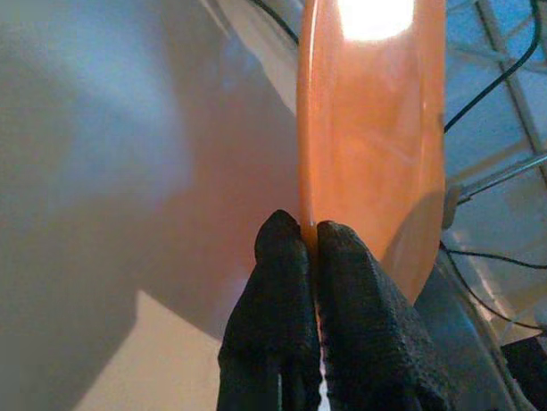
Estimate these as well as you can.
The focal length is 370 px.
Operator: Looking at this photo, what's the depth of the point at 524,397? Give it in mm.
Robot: 512 millimetres
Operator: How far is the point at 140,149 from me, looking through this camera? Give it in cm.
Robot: 13 centimetres
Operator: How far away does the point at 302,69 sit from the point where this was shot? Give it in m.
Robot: 0.08 metres
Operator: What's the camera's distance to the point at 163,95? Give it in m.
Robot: 0.16 metres
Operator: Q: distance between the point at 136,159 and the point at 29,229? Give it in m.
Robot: 0.05 metres
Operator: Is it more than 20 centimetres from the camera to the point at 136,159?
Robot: No
